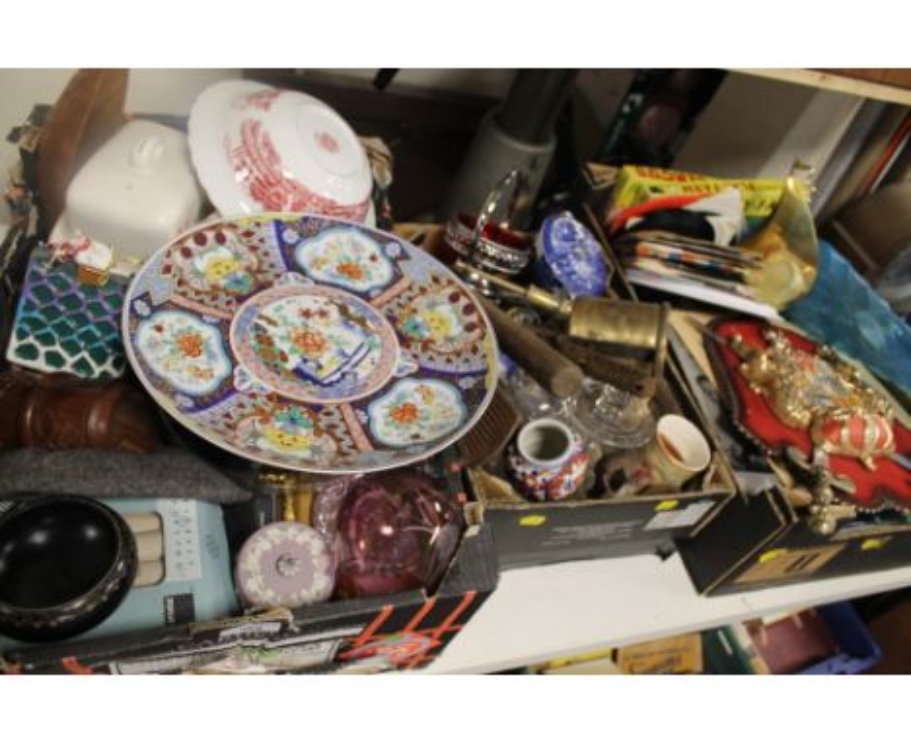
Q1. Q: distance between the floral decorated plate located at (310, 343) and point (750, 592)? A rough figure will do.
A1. 0.52 m

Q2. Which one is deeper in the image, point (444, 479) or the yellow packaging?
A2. the yellow packaging

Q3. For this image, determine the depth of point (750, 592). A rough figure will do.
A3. 1.20 m

